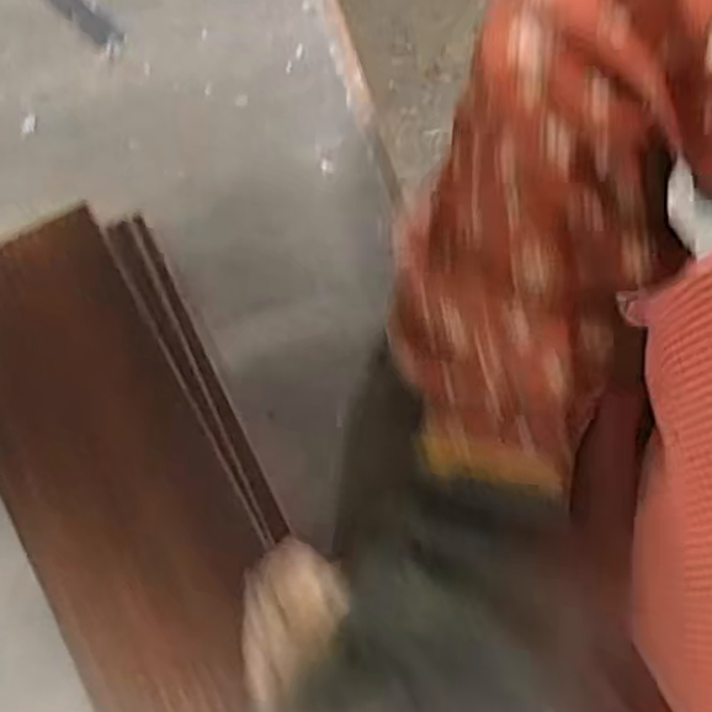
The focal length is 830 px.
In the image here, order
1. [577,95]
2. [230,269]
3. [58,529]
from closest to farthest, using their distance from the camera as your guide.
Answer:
[577,95]
[58,529]
[230,269]

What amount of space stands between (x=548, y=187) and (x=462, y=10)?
4.407 feet

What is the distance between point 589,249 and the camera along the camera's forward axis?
28.9 cm

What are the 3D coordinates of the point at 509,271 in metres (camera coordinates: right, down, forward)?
(0.054, -0.030, 0.301)

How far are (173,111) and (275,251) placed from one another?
0.318ft

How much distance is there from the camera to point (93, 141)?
42.1cm

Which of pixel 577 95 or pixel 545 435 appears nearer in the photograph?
pixel 577 95

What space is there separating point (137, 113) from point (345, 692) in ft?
0.989

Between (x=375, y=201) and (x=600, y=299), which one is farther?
(x=375, y=201)

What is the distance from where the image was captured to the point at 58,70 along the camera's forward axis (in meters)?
0.432

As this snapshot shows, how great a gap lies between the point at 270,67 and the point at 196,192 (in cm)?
8.6

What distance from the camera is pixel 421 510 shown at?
12.20 inches

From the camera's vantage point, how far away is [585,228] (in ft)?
0.941

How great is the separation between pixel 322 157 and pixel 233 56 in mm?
81

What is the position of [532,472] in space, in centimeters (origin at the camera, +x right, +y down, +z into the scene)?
(6.5, 4.3, 31.0)

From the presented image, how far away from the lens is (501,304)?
0.295 meters

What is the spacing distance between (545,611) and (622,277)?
0.122 metres

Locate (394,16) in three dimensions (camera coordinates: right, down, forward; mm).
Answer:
(67, -600, 1495)

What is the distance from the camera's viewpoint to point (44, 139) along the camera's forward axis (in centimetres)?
42.3

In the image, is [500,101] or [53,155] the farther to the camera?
[53,155]

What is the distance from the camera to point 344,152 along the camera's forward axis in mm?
417

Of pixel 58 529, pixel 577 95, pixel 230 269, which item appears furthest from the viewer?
pixel 230 269

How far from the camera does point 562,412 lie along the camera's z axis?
11.84 inches
